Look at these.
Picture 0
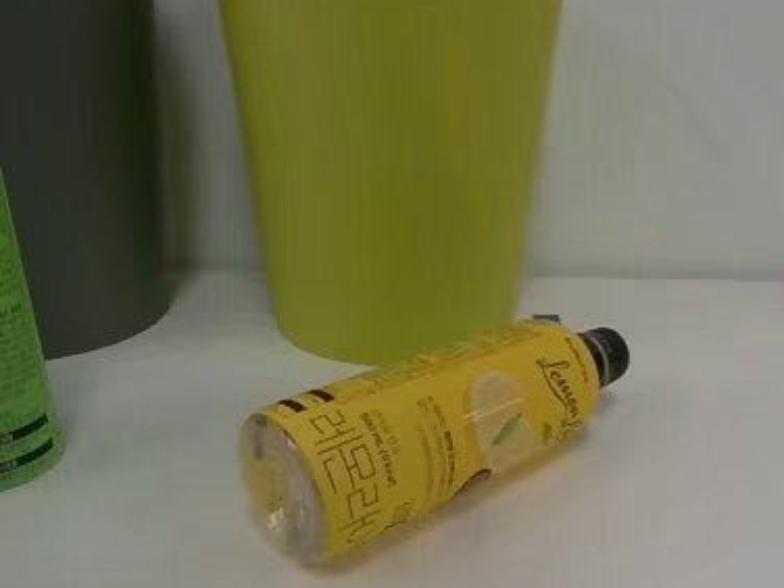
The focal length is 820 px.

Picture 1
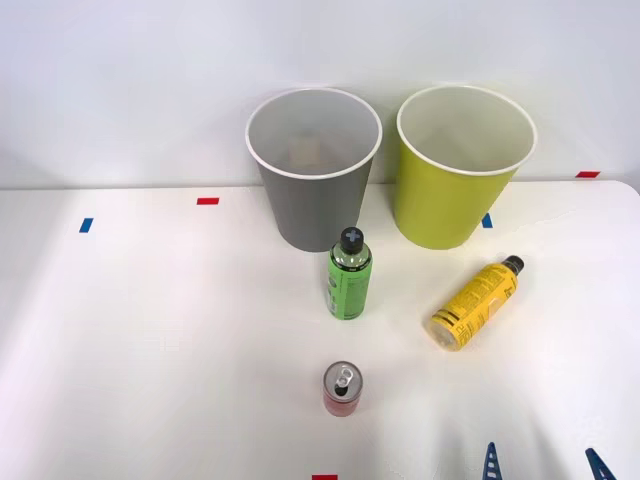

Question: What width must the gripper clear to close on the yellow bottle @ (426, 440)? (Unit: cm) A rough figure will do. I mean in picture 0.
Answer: 6 centimeters.

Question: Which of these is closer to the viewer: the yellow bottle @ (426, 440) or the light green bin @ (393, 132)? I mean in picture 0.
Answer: The yellow bottle.

